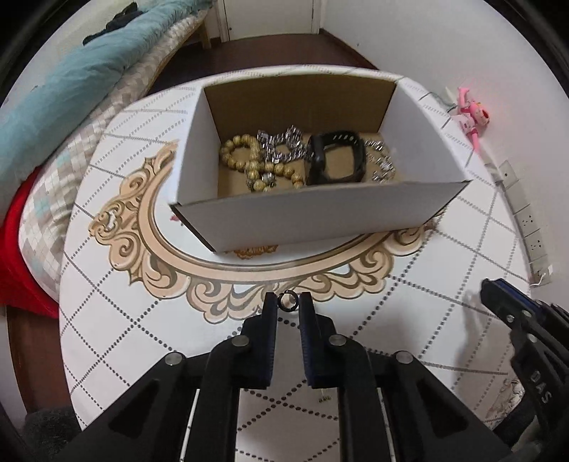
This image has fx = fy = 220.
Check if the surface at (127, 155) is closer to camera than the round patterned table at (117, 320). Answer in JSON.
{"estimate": false}

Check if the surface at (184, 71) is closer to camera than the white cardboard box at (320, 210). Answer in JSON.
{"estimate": false}

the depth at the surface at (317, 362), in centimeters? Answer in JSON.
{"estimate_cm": 6.6}

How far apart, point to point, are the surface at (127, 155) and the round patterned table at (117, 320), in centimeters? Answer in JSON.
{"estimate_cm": 19.1}

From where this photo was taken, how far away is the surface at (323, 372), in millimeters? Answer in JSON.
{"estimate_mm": 61}

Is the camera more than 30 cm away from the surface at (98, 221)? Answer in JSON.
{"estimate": false}

